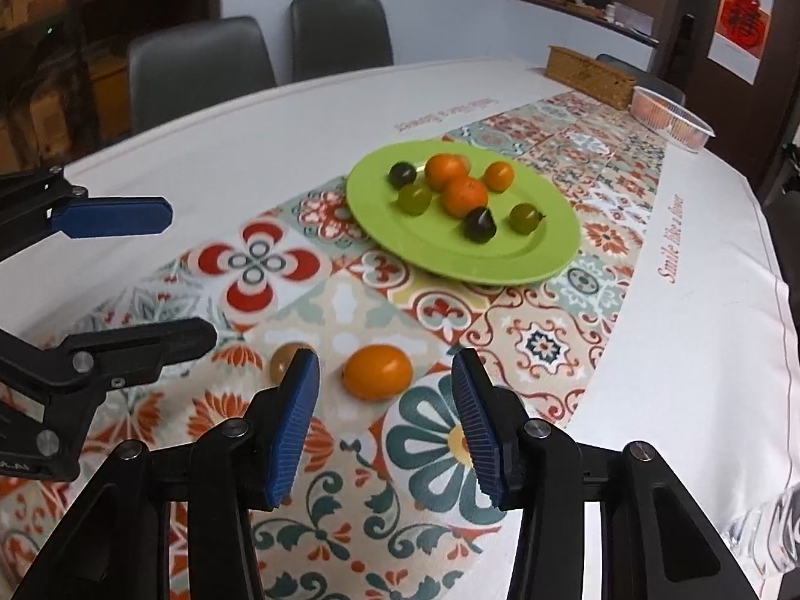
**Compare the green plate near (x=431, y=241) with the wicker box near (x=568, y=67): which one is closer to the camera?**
It looks like the green plate is nearer.

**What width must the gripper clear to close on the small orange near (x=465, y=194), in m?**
Roughly 0.040 meters.

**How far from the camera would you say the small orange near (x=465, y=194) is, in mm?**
Looks like 307 millimeters.

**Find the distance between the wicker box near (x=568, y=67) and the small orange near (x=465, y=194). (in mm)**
That's roughly 839 millimeters.

